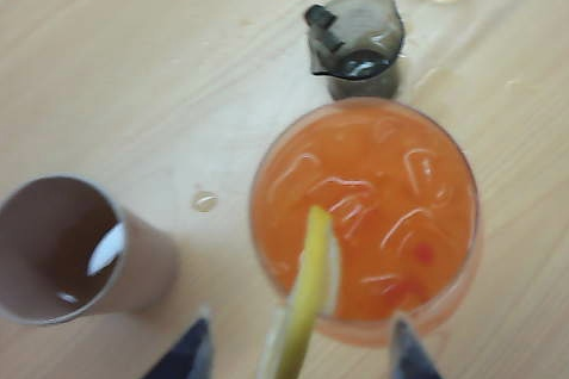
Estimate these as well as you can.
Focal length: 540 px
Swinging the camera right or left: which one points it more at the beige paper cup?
Left
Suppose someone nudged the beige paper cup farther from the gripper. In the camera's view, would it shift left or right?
Left
